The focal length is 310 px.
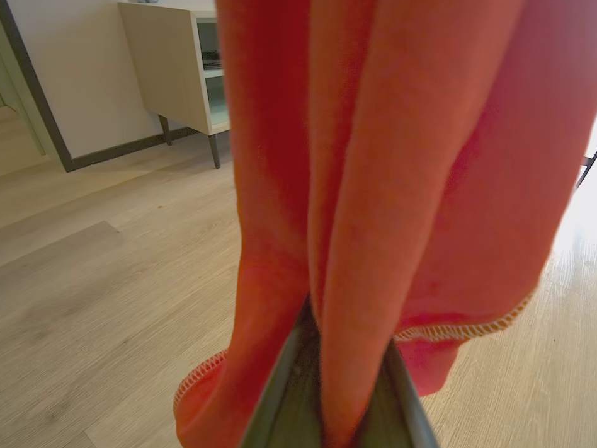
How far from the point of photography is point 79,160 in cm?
126.4

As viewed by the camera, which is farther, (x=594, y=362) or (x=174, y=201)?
(x=174, y=201)

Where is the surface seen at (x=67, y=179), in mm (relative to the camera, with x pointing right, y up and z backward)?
(-828, 160, -1215)

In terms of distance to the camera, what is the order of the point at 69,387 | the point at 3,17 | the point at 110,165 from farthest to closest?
the point at 110,165 > the point at 3,17 > the point at 69,387

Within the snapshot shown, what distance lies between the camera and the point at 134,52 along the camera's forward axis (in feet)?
4.00

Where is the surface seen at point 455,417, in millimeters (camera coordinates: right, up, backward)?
(282, -350, -527)

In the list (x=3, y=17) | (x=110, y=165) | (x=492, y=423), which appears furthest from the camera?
(x=110, y=165)

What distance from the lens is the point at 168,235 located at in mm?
956

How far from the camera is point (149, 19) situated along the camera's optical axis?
3.539 ft

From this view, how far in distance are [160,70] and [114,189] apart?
45.4cm

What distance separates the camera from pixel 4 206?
1082mm

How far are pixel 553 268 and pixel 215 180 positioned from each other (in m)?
1.16

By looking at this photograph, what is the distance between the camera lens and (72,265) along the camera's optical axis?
0.86 m

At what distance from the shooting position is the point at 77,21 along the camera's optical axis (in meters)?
1.08

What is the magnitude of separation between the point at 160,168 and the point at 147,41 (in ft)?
1.46

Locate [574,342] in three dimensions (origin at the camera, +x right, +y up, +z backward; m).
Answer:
(0.632, -0.274, -0.633)

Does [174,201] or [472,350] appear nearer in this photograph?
[472,350]

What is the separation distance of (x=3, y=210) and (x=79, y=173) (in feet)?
0.85

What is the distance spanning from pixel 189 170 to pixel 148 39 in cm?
46.6

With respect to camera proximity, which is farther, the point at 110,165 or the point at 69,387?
the point at 110,165

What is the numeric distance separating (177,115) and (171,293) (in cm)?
77.0

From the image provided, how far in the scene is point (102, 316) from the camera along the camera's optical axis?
28.71 inches

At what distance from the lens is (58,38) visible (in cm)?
106.8
